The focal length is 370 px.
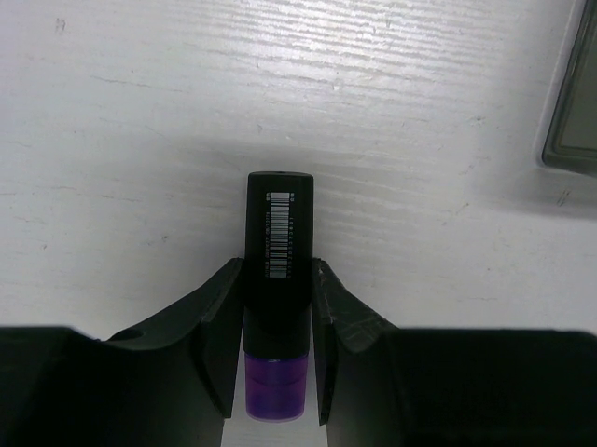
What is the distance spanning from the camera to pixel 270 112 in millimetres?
133

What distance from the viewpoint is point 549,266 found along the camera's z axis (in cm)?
15.2

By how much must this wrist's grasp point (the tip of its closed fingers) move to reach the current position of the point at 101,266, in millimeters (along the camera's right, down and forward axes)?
(-73, 0, 1)

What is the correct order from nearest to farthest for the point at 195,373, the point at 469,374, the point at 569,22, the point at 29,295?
1. the point at 469,374
2. the point at 195,373
3. the point at 569,22
4. the point at 29,295

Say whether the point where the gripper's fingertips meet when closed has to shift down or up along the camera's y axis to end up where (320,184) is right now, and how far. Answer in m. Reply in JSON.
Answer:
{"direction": "up", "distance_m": 0.033}

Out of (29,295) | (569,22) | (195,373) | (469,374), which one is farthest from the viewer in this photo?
(29,295)

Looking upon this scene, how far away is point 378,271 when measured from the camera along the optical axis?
0.152 metres

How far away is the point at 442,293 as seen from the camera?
155 mm

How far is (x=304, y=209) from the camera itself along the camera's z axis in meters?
0.131

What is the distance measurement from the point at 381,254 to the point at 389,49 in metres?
0.077

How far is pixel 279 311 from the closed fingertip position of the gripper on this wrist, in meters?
0.019

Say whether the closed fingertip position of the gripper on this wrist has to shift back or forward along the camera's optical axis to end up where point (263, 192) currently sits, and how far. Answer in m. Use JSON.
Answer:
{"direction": "back", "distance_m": 0.021}

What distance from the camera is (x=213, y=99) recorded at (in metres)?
0.132

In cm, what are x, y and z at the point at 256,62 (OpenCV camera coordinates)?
(-1.2, -5.8, 12.8)

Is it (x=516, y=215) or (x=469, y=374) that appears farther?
(x=516, y=215)

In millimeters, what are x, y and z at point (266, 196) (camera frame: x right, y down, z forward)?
(-9, -11, 128)

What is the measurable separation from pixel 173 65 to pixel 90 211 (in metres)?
0.065

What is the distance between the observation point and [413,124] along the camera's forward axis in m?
0.135

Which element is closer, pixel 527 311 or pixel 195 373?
pixel 195 373

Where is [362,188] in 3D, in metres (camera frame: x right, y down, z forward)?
(0.027, -0.015, 0.142)

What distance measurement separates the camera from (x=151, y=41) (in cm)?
12.6

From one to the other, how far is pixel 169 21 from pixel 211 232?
0.250 feet

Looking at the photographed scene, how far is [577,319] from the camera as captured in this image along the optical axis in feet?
0.525

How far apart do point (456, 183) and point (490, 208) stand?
1.8 cm

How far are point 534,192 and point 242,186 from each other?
0.115 meters

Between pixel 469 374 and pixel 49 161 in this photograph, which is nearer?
pixel 469 374

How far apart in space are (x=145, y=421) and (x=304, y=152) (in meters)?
0.102
